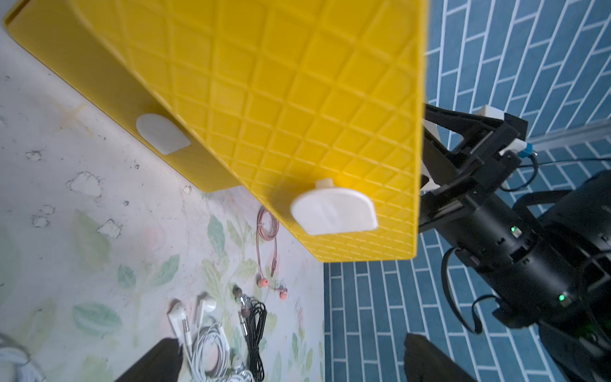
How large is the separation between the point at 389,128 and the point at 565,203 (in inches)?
8.69

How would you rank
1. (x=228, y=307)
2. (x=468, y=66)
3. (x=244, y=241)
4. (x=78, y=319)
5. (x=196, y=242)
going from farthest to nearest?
(x=468, y=66), (x=244, y=241), (x=228, y=307), (x=196, y=242), (x=78, y=319)

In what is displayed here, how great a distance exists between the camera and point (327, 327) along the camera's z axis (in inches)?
26.77

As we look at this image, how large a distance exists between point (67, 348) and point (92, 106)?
166mm

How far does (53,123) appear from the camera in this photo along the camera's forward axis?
157mm

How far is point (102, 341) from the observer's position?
0.513 ft

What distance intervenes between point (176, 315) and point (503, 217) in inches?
11.30

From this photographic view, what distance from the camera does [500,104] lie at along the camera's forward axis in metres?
0.673

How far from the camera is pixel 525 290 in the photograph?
191mm

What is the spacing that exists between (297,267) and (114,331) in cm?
38.8

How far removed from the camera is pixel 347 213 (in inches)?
3.97

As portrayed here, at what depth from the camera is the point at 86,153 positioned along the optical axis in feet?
0.566

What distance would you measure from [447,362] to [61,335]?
0.216m

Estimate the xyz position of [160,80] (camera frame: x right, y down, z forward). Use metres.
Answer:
(-0.041, -0.029, 0.066)

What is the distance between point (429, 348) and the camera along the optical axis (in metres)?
0.080

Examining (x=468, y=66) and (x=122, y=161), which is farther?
(x=468, y=66)

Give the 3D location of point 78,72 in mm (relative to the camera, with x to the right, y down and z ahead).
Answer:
(-157, -77, 158)

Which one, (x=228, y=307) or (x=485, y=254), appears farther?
(x=228, y=307)

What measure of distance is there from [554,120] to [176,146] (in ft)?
3.111

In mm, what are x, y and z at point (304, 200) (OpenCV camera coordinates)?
(-1, 4, 95)

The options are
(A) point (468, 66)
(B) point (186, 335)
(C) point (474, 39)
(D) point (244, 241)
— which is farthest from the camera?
(A) point (468, 66)

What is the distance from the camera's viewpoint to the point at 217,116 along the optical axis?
0.251 ft

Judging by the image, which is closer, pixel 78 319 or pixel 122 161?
pixel 78 319
